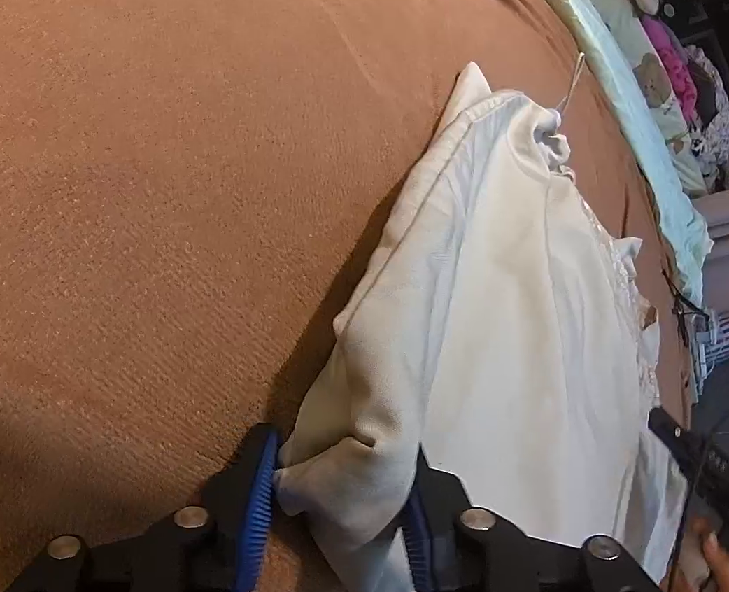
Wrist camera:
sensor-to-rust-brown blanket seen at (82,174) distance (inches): 3
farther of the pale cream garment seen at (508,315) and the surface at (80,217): pale cream garment seen at (508,315)
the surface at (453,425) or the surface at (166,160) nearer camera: surface at (166,160)
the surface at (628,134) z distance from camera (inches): 30
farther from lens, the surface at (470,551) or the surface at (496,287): surface at (496,287)
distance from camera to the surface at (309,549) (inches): 4
